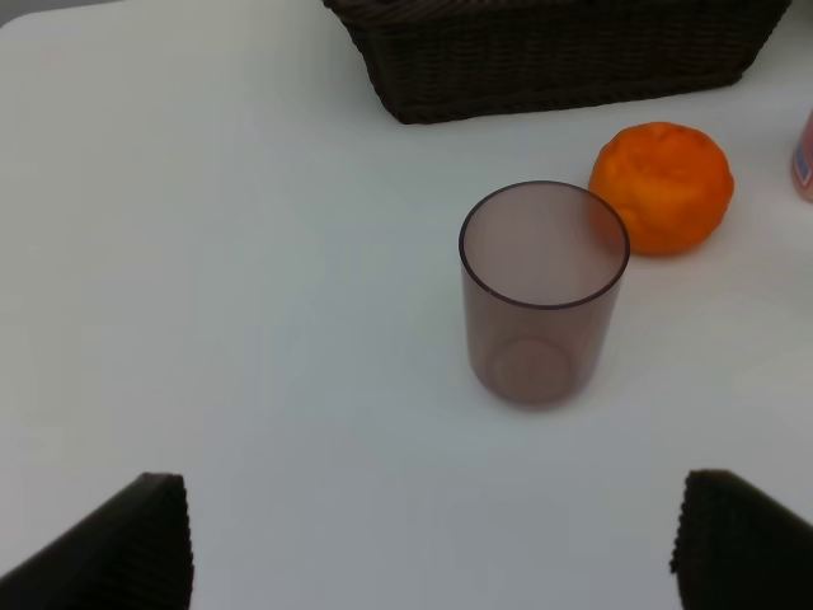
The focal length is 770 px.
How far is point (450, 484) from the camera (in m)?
0.376
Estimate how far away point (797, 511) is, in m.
0.357
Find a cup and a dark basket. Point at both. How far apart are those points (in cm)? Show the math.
Cup: pixel (545, 292), depth ≈ 39.3 cm
Dark basket: pixel (559, 57), depth ≈ 47.8 cm
Offset across the image ≈ 14.7 cm
Depth offset = 47.8 - 39.3 = 8.5 cm
Straight-line distance = sqrt(offset across the image^2 + depth offset^2) = sqrt(14.7^2 + 8.5^2) = 17.0 cm
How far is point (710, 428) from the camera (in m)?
0.383
